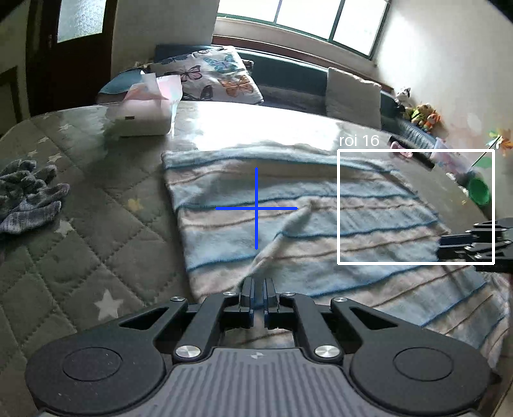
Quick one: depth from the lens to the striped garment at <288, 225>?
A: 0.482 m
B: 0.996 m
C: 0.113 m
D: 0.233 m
D
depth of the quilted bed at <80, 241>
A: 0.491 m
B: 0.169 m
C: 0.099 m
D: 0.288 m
B
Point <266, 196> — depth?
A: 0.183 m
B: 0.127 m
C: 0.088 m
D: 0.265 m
D
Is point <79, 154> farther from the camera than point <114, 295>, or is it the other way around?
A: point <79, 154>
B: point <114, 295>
A
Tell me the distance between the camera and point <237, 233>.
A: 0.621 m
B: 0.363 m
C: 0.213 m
C
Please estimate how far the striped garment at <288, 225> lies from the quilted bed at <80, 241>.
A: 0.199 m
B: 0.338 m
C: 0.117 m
A
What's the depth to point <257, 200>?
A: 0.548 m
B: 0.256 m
B
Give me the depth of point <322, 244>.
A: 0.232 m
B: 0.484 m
A
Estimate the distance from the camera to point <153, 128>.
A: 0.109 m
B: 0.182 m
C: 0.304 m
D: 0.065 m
C
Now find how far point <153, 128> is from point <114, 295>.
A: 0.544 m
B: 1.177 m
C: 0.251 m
C
